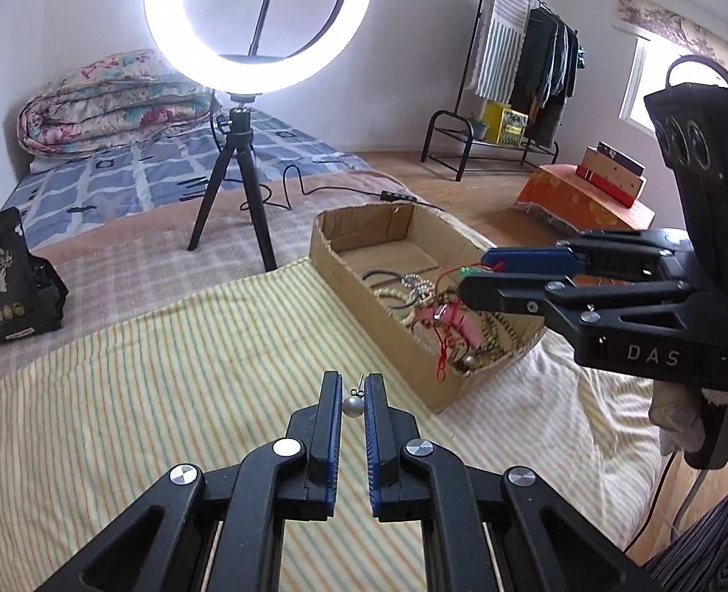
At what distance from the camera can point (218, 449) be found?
0.219 metres

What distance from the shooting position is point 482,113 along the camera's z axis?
193.9 cm

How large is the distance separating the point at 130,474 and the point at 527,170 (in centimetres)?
319.9

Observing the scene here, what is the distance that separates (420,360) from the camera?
0.873 feet

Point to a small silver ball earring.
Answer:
[351, 406]

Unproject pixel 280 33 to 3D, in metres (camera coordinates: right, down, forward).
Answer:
(-0.391, -1.279, 1.212)

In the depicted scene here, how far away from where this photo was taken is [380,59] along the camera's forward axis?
1.603m

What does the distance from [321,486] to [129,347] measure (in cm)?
29.4

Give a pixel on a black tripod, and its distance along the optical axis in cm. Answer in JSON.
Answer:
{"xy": [252, 186], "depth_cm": 35.5}

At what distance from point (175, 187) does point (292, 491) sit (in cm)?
68.7

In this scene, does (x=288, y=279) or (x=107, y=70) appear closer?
(x=288, y=279)

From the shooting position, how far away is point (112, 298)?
309mm

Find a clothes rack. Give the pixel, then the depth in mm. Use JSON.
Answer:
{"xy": [521, 65], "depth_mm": 1680}

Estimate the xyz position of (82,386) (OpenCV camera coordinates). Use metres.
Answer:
(-0.259, 0.084, 0.217)

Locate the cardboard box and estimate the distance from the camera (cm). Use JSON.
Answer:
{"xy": [406, 369], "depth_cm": 29.5}

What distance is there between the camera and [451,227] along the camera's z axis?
1.389 feet

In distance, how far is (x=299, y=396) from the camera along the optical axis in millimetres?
270

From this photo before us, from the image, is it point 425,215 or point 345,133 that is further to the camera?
point 345,133

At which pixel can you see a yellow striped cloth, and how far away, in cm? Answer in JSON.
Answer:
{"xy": [159, 389], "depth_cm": 24.4}

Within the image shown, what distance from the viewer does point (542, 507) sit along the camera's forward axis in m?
0.052

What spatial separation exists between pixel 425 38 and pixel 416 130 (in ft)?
2.226

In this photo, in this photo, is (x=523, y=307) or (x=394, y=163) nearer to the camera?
(x=523, y=307)
